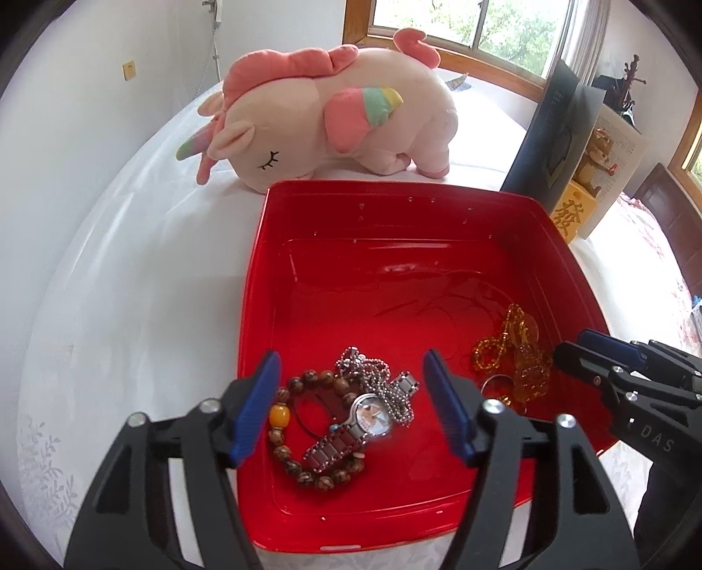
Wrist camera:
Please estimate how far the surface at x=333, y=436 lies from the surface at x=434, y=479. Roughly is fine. 8 centimeters
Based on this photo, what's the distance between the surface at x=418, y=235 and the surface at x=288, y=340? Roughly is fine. 15 centimeters
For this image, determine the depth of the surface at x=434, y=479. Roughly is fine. 14 centimeters
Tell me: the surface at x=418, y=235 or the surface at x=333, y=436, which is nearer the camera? The surface at x=333, y=436
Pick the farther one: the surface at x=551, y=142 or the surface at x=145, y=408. The surface at x=551, y=142
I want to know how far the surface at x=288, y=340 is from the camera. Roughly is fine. 19 centimeters
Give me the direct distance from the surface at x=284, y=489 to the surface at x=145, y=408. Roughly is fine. 12 centimeters
